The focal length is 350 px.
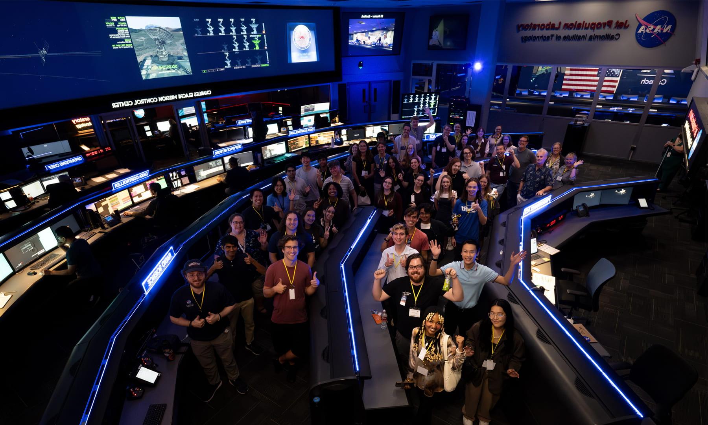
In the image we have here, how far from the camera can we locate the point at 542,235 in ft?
16.5

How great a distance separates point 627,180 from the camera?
18.4 ft

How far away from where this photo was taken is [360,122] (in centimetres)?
1135

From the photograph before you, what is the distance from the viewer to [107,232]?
5398mm

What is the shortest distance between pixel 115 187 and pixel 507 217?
6.03 meters

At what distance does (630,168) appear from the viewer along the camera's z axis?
9.42 meters

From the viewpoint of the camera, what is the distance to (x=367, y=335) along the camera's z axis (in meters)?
3.19

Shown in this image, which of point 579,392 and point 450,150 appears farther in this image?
point 450,150

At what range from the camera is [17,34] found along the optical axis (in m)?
5.27

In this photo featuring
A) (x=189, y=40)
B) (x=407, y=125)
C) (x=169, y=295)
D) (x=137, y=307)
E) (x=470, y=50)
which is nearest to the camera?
(x=137, y=307)

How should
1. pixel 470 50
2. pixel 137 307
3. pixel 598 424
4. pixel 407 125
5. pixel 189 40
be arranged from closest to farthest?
1. pixel 598 424
2. pixel 137 307
3. pixel 189 40
4. pixel 407 125
5. pixel 470 50

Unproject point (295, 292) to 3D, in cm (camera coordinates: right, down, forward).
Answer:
(-51, 71, 308)

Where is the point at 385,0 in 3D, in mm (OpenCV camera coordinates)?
(739, -4943, 8102)

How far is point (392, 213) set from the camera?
463 centimetres

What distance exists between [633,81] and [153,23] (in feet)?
60.6

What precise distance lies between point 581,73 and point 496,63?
20.9 ft

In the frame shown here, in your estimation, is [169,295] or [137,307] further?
[169,295]

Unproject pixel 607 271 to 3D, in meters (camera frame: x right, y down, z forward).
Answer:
(2.73, 0.64, 3.74)

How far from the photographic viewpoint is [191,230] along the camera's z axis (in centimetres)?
410

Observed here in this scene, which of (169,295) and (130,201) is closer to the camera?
(169,295)

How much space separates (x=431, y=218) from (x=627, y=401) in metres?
2.48

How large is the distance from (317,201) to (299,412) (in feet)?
8.20

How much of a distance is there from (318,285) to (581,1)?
10.8 m
